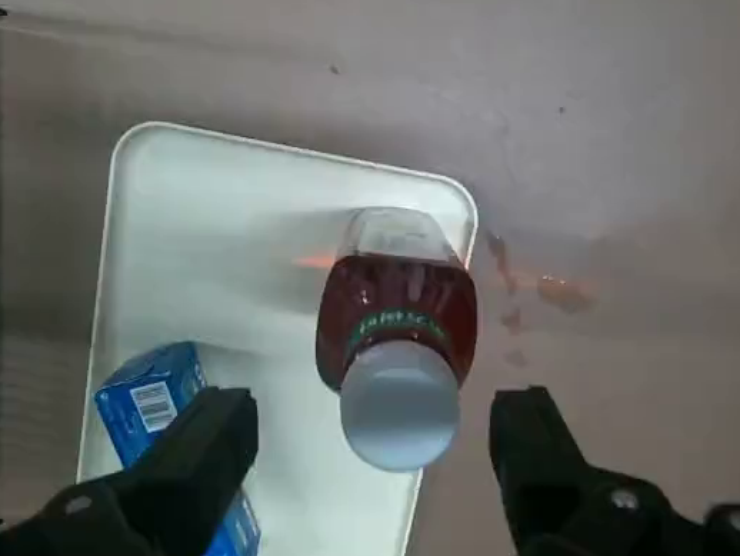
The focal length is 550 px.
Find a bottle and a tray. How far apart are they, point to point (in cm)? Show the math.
Bottle: at (397, 320), depth ≈ 20.6 cm
Tray: at (223, 225), depth ≈ 41.2 cm
Difference in the image plane ≈ 13.9 cm
Depth difference = 41.2 − 20.6 = 20.6 cm
Distance = √(difference in the image plane² + depth difference²) = √(13.9² + 20.6²) = 24.9 cm
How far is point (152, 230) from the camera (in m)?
0.410
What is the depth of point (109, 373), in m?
0.426
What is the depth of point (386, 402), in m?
0.178
